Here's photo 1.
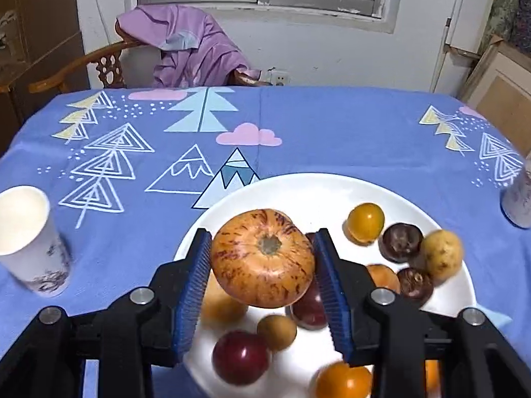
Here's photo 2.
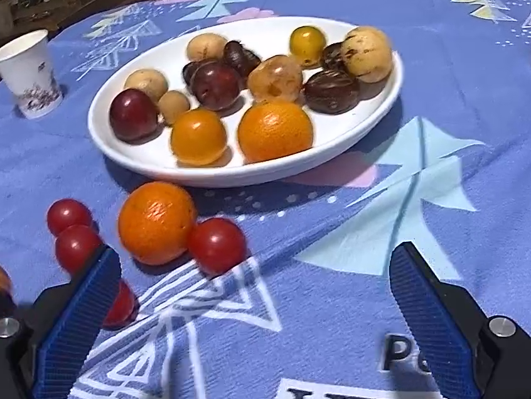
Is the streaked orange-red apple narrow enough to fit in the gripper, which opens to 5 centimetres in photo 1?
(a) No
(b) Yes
b
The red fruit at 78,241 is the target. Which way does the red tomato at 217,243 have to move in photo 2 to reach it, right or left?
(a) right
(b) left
b
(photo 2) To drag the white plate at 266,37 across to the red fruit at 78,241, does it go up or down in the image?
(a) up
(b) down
b
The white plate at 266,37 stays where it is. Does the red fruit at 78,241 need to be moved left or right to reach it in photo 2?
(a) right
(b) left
a
